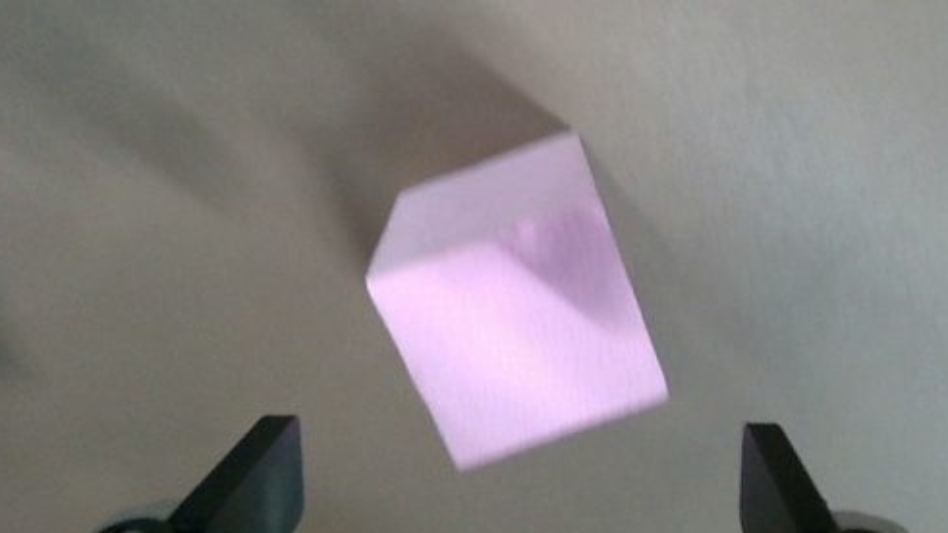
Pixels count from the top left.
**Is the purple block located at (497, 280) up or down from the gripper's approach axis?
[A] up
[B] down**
A

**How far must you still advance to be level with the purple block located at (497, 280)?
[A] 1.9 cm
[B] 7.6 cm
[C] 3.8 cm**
A

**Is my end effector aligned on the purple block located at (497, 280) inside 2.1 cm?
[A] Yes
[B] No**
B

